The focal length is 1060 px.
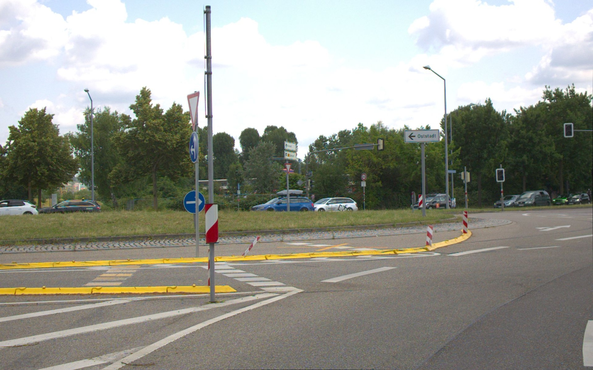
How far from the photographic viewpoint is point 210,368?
883cm

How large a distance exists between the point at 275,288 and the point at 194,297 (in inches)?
60.9

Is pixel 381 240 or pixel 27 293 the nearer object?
pixel 27 293

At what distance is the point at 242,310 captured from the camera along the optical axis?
12.7m

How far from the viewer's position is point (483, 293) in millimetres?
14812

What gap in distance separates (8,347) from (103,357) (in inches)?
42.8

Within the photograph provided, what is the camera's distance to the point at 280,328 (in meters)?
11.2

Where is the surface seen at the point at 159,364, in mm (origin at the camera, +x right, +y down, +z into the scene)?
(-1142, 1543, 8948)

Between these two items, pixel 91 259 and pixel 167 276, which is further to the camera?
pixel 91 259

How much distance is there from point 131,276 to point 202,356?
7.90 m

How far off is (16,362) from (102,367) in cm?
77

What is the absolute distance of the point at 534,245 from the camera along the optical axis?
2415 cm

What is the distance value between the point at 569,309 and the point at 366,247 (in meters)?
10.9

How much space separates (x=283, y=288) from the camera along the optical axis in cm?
1505

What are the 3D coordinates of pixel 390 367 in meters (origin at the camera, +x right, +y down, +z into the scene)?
(0.81, 1.57, 8.93)

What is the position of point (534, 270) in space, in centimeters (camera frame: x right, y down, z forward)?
(416, 153, 1834)

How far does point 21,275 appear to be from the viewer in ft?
56.7

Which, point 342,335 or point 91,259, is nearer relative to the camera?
point 342,335

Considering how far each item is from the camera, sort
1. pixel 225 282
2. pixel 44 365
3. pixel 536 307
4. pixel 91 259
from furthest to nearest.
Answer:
pixel 91 259 → pixel 225 282 → pixel 536 307 → pixel 44 365

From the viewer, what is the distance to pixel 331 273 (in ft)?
57.2

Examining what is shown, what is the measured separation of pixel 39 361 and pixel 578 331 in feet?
18.1

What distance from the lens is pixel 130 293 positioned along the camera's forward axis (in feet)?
46.7

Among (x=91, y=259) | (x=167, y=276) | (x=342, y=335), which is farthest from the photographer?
(x=91, y=259)
